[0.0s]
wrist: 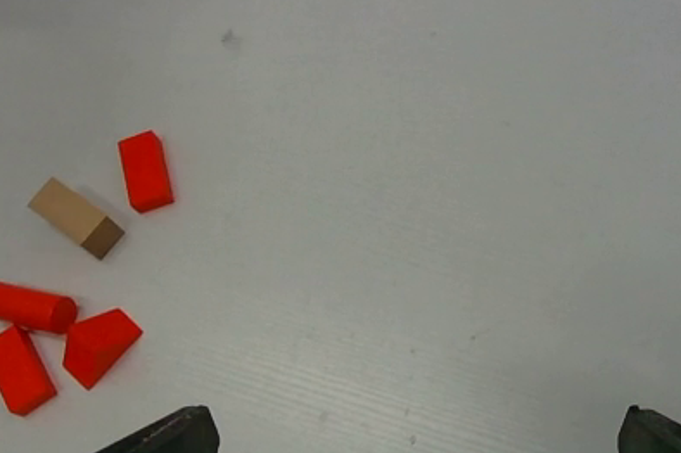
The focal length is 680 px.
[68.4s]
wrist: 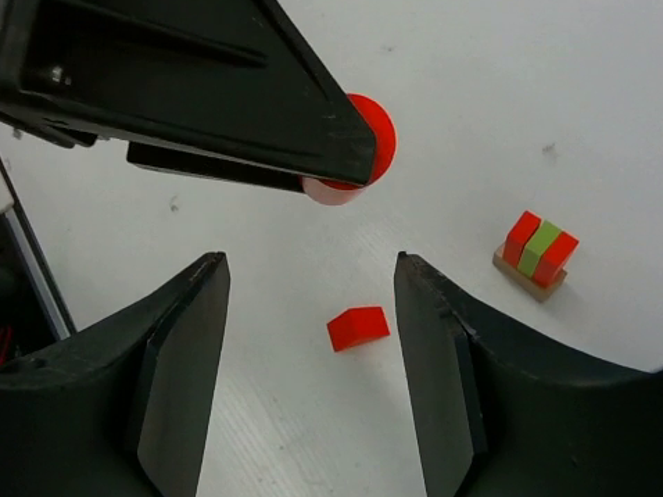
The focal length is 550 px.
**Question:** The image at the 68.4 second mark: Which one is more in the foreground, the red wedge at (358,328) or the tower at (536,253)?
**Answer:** tower

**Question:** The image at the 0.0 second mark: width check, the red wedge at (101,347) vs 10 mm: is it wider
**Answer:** Yep.

